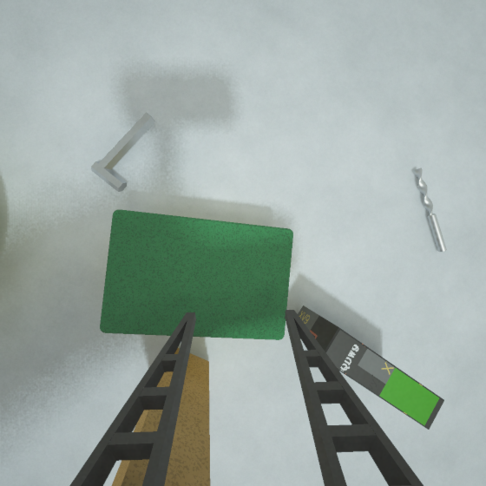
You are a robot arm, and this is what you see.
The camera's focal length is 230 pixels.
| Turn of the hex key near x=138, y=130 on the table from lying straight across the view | 51 deg |
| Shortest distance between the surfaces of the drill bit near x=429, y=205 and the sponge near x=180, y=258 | 126 mm |
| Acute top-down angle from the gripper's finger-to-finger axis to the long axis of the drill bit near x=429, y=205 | 72 deg |
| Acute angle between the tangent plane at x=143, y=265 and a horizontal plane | 0 deg |
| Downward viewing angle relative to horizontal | 81 deg |
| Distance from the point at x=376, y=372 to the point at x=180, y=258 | 125 mm |
